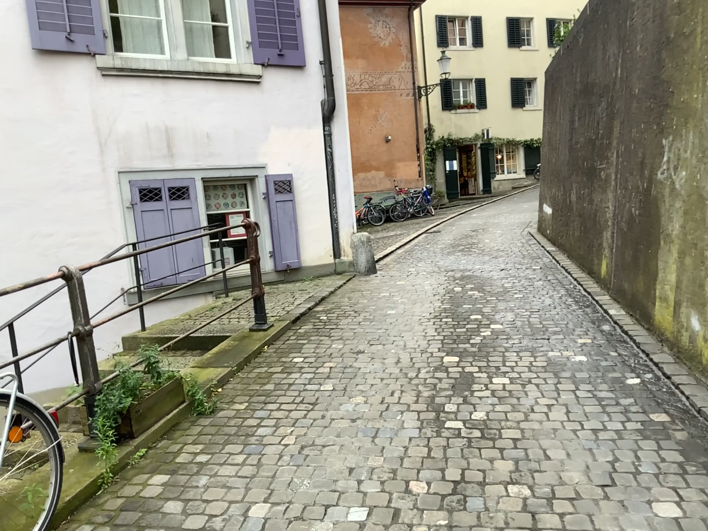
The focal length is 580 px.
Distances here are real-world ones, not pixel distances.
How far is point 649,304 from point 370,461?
2.69m

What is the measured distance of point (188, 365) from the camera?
3881 millimetres

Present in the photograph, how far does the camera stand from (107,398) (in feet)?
9.68

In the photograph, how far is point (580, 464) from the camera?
2570mm

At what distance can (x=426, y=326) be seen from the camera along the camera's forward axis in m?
4.83

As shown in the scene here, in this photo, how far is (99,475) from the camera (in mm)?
2691

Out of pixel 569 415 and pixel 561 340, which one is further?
pixel 561 340

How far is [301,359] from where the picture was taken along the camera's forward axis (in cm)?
425

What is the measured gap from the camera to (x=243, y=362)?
4246 mm

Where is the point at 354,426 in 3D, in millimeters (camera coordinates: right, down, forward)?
(32, 858, 3125)

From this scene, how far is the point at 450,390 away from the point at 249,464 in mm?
1309

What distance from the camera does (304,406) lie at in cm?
343

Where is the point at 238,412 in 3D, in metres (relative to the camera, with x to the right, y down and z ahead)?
(-0.65, 0.86, 3.42)

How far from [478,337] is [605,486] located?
2.06 m

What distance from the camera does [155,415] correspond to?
127 inches

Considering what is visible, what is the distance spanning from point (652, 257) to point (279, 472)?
316cm

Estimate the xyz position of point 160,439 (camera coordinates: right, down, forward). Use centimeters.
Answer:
(-101, 93, 313)

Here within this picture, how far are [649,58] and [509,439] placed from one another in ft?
11.1

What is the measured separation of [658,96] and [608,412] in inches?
101
